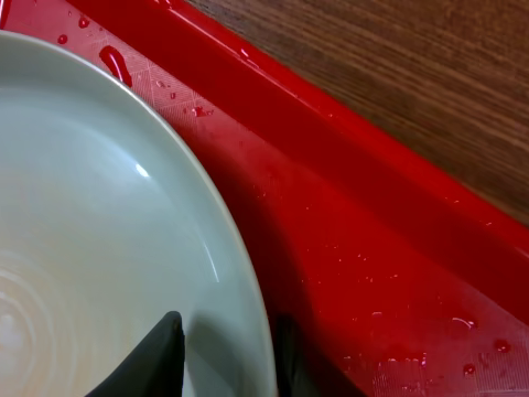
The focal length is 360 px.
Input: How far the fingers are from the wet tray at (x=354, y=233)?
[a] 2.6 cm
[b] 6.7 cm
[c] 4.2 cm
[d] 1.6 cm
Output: [c]
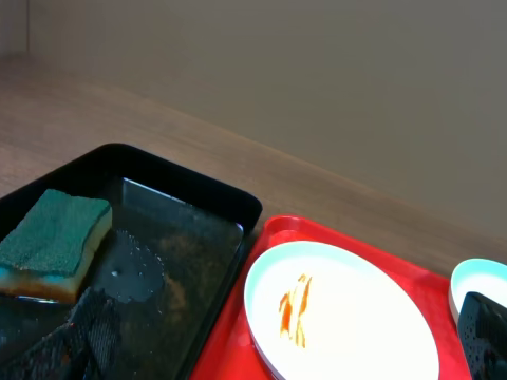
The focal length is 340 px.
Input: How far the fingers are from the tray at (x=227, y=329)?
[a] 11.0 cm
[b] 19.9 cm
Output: [b]
